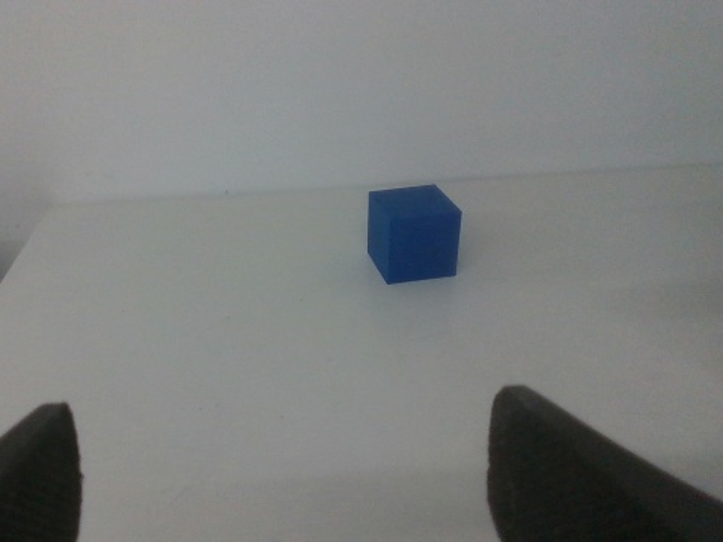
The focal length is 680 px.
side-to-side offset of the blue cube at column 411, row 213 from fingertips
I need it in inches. right 3.7in
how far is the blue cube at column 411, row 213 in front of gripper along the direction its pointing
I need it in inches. about 13.5in
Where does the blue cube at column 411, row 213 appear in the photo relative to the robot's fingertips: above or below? above
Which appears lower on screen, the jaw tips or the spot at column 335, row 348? the jaw tips
